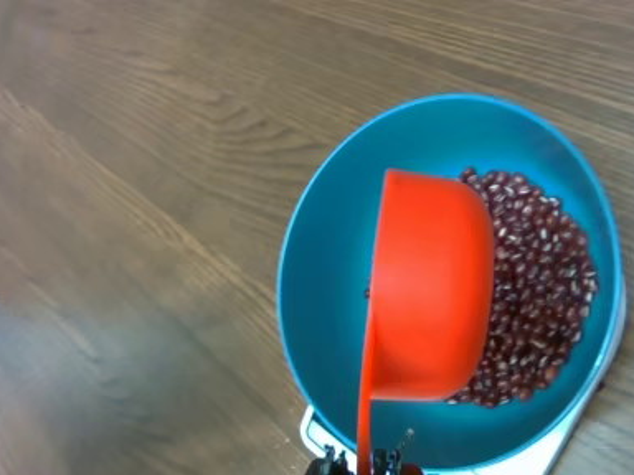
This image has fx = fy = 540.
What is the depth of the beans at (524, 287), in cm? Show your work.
Actual size: about 11.0 cm
Edges: (519, 399), (529, 179)
Size in the image = sqrt((529 - 519)^2 + (399 - 179)^2) = 220 px
Distance from the camera = focal length * actual size / size in the image = 540 * 11.0 / 220 = 27.0 cm
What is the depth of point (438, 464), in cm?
23.0
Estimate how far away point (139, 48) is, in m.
0.554
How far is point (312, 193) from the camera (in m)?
0.277
